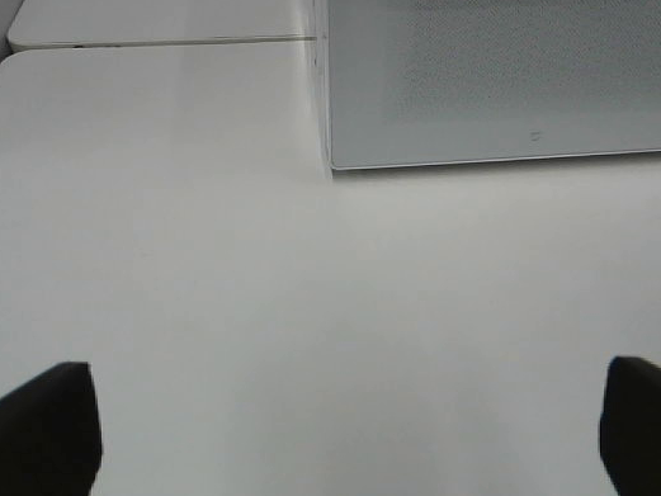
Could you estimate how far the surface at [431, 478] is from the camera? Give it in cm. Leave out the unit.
35.1
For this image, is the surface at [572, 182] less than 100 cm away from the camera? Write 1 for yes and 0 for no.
1
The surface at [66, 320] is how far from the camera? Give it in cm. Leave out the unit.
43.6
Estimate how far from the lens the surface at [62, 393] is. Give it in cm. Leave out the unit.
10.7
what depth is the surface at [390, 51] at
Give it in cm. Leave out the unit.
41.6
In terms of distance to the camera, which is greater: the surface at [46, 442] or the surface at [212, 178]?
surface at [212, 178]
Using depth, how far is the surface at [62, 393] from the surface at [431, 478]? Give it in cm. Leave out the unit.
28.4
